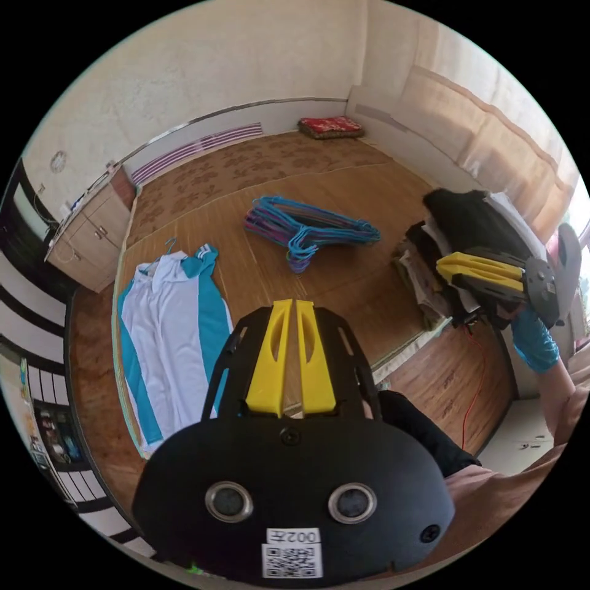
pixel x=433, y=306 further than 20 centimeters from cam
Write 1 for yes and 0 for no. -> 1
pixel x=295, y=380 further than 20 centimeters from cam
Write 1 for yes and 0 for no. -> 1
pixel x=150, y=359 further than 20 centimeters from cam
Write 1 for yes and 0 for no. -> 1
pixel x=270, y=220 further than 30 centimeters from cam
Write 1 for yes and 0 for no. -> 1
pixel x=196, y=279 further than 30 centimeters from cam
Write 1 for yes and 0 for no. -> 1
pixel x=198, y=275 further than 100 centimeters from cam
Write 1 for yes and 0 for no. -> 0
